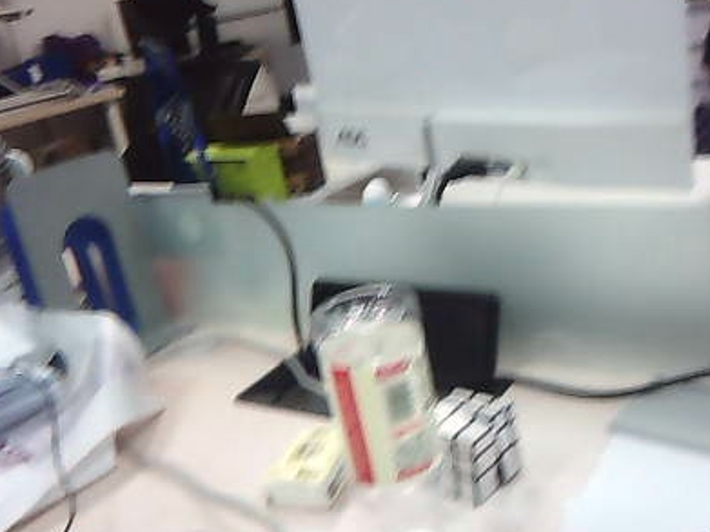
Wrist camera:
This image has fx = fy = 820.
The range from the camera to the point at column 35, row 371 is 809 millimeters.
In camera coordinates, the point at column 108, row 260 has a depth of 1012 millimeters.
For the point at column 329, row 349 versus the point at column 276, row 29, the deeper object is the point at column 276, row 29.
